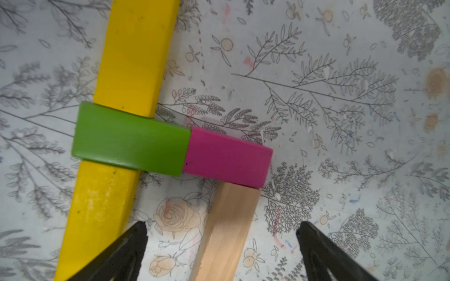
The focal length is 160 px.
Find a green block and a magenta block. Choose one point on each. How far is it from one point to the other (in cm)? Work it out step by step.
Green block: at (121, 138), depth ≈ 9.1 cm
Magenta block: at (228, 159), depth ≈ 10.9 cm
Difference in the image plane ≈ 6.4 cm
Depth difference = 10.9 - 9.1 = 1.8 cm
Straight-line distance = sqrt(difference in the image plane^2 + depth difference^2) = sqrt(6.4^2 + 1.8^2) = 6.6 cm
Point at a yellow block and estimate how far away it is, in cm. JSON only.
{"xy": [141, 24], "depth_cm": 8.6}
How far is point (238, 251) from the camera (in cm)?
12.1
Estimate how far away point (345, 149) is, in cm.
14.8
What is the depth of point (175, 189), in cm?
11.7
